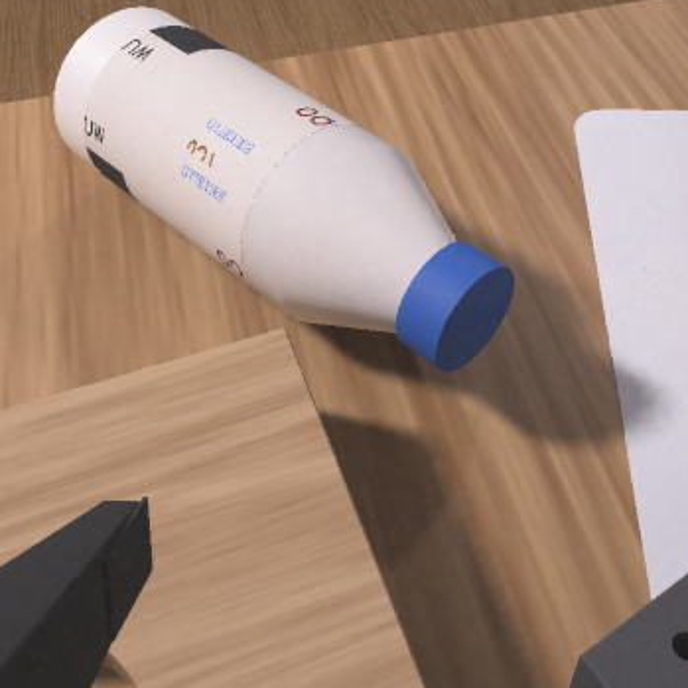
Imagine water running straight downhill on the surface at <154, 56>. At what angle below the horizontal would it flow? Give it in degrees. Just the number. 8
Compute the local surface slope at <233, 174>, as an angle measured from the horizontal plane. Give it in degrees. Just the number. 42
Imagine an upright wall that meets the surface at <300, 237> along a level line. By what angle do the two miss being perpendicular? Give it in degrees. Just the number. 55
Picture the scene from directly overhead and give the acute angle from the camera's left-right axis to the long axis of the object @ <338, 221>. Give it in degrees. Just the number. 45
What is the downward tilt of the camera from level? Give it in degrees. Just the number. 51
